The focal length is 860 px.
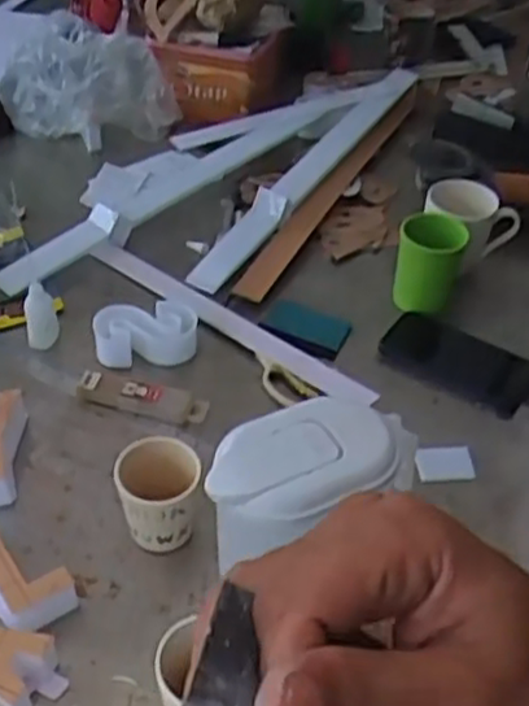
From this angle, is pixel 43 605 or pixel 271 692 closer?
pixel 271 692

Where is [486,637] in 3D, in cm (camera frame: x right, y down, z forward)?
(5.7, 7.3, 22.2)

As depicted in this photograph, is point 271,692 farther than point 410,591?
No

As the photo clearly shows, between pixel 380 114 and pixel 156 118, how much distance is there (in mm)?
367

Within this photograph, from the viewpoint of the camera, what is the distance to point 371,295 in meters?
1.094

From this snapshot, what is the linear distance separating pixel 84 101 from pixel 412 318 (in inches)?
26.51

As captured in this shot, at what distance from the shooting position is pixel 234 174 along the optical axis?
4.047ft

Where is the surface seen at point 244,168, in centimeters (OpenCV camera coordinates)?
(-2.9, -26.7, 123.8)

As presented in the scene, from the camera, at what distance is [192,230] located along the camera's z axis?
47.83 inches

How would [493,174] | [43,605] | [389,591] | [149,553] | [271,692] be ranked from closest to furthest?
[271,692] → [389,591] → [43,605] → [149,553] → [493,174]

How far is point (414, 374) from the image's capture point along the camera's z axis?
974mm

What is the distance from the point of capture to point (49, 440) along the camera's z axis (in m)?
0.879

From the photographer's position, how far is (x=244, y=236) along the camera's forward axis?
109.6 centimetres

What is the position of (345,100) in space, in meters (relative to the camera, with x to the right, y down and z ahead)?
(0.125, -0.392, 1.342)

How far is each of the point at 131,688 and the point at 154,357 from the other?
39.0 centimetres

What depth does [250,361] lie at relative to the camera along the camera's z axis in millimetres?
997

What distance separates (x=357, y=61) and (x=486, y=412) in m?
0.810

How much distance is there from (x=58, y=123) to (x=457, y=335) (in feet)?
2.422

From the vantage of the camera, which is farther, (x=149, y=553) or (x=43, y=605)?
(x=149, y=553)

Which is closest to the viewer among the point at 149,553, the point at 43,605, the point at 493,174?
the point at 43,605

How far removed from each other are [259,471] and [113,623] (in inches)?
9.01

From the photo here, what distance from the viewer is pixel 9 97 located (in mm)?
1398

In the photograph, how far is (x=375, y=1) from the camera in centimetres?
177.8
